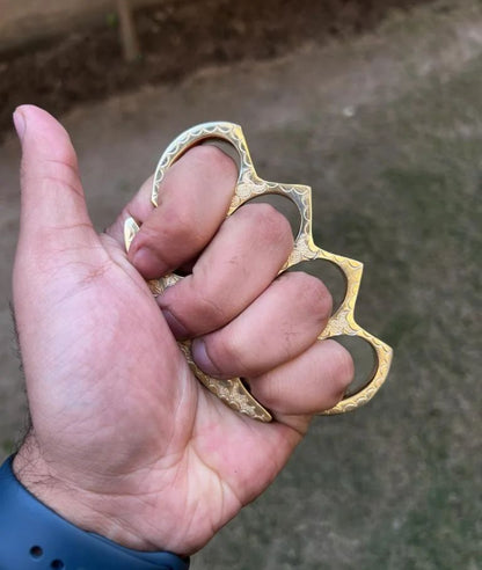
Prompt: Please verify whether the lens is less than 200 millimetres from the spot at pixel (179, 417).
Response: No

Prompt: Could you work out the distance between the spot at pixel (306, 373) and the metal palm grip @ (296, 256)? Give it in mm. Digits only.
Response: 40

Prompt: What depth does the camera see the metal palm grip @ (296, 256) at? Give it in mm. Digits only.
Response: 365

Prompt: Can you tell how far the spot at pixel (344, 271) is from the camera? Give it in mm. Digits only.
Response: 362

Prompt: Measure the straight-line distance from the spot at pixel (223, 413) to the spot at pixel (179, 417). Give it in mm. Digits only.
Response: 20

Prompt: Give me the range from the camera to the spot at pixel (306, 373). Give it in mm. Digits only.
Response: 355

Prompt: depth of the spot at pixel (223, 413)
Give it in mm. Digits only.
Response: 378

